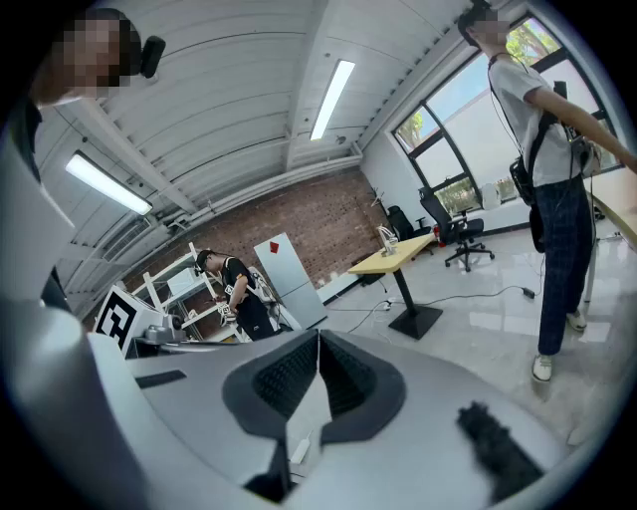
Taking depth into account, what's the distance between the spot at <413, 324> and the spot at <303, 221>?
A: 252 centimeters
B: 495 centimeters
C: 972 centimeters
A: 252 centimeters
The spot at <234, 248> closer than 600 centimeters to the lens?
A: Yes
B: No
A: Yes
What depth does the camera see the spot at <413, 324> at?
A: 119 centimeters
B: 188 centimeters
A: 119 centimeters
